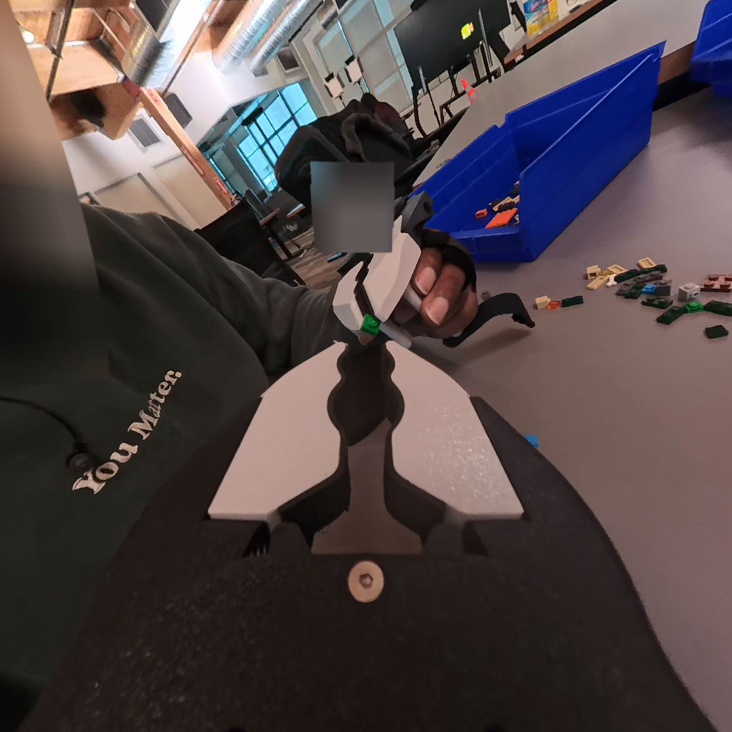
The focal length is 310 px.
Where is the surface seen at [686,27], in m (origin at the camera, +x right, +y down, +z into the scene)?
(0.525, -0.553, 0.502)

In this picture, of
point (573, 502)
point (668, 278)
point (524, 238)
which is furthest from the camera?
point (524, 238)

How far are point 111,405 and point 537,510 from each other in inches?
11.66

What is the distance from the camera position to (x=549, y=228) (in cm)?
35.5

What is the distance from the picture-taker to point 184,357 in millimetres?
303

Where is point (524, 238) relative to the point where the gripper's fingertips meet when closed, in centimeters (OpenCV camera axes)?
(17.1, -13.0, 18.8)

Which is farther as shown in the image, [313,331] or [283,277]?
[283,277]

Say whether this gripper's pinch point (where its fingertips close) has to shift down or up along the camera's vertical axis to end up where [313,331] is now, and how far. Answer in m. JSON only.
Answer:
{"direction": "up", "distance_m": 0.036}

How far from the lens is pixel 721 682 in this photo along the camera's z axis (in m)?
0.11

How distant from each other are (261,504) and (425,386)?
0.06 meters

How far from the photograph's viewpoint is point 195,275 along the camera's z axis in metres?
0.35

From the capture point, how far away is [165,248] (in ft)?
1.11

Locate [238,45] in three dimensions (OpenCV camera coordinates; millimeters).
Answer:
(-1848, -4643, 4450)

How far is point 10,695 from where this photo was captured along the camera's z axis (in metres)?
0.17

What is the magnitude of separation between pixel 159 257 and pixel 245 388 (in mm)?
170

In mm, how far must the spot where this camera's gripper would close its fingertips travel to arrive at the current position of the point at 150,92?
5754

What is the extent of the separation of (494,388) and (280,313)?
0.948 ft

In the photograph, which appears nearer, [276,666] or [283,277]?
[276,666]

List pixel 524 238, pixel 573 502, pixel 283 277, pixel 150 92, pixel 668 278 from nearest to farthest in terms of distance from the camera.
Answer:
pixel 573 502 < pixel 668 278 < pixel 524 238 < pixel 283 277 < pixel 150 92

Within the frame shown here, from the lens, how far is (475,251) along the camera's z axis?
389mm

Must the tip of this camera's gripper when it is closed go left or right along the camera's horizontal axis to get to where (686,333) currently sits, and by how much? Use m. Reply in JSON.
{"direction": "right", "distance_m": 0.221}

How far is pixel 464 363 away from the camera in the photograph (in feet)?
0.99

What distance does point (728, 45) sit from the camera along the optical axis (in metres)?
0.39

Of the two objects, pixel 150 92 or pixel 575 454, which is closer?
pixel 575 454

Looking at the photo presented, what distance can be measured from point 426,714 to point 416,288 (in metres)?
0.16

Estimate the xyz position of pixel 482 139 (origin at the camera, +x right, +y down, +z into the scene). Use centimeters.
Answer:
(19.2, -37.5, 50.8)

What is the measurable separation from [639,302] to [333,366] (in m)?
0.28
